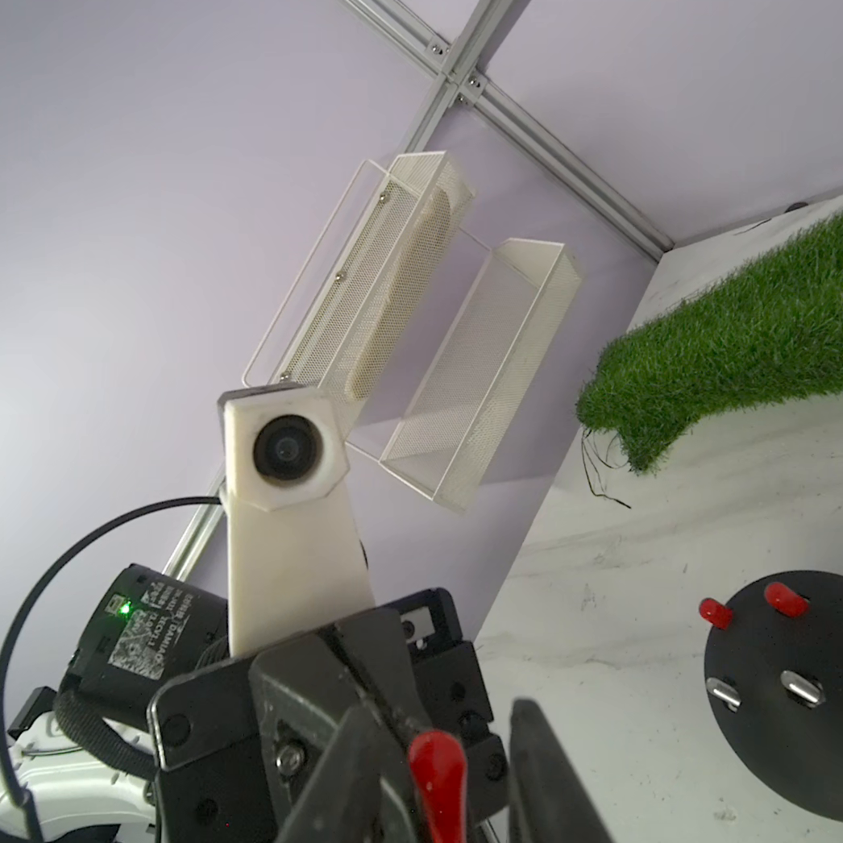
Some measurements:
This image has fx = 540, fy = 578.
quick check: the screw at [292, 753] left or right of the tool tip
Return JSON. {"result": "left"}
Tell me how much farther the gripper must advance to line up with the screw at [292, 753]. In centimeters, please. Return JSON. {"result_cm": 3.0}
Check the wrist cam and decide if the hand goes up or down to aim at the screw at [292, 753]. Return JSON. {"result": "down"}
